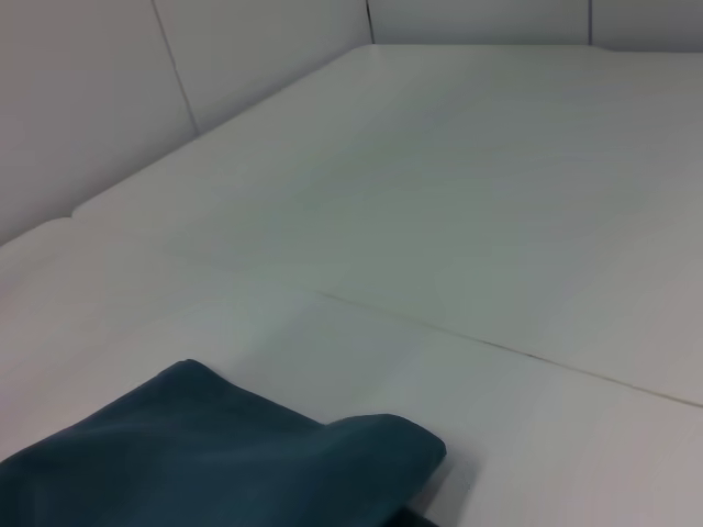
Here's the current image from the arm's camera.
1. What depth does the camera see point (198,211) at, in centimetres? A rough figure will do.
71 centimetres.
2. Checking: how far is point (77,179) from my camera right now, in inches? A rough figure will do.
32 inches.
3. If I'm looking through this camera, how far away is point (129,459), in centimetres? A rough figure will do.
41 centimetres.
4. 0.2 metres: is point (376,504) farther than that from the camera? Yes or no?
Yes.
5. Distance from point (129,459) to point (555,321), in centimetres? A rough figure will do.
29 centimetres.
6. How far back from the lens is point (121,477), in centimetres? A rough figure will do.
40 centimetres.
